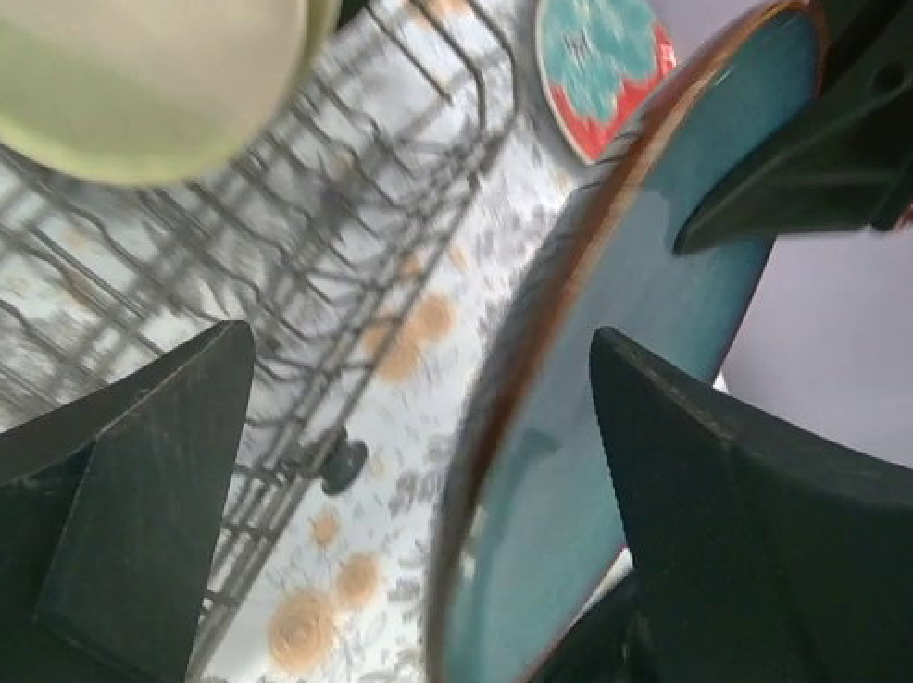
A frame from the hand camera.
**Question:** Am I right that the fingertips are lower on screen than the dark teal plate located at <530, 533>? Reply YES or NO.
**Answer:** NO

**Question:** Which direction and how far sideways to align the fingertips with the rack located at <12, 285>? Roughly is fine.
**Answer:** 19 cm to the left

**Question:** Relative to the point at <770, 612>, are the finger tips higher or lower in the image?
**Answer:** higher

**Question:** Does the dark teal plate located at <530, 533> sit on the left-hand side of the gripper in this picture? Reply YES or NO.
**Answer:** NO

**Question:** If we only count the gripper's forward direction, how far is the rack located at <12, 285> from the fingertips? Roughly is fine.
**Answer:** 12 cm

